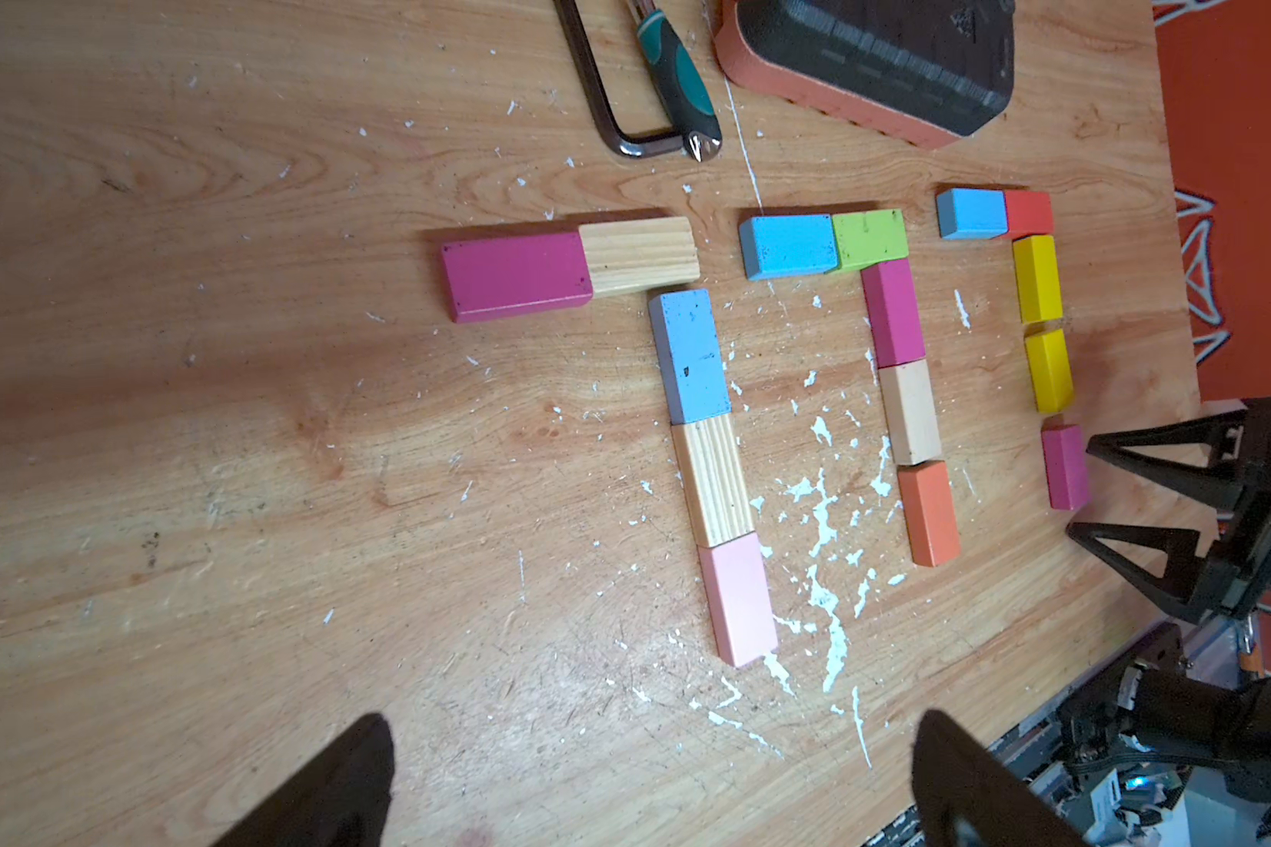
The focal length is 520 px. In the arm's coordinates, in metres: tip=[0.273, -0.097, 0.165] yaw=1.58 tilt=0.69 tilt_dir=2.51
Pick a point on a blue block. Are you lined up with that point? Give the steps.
Blue block: pixel (687, 347)
Where the gripper would land if it went straight down: (503, 591)
Offset right in the image ≈ 0.084 m
Offset up in the image ≈ 0.107 m
Image right, in the arm's axes = (cos(yaw), sin(yaw)) = (cos(1.58), sin(1.58)) = (-0.009, 1.000)
Image up, in the arm's axes = (-sin(yaw), cos(yaw)) = (-1.000, -0.009)
Move = offset right · image right + offset up · image up = 0.084 · (-0.009, 1.000) + 0.107 · (-1.000, -0.009) = (-0.108, 0.083) m
New position = tip + move = (0.273, -0.097) + (-0.108, 0.083) = (0.165, -0.014) m
Length of the move = √((-0.108)² + 0.083²) = 0.136 m
Lined up (within 0.02 m)? 0.136 ≥ 0.02, so no
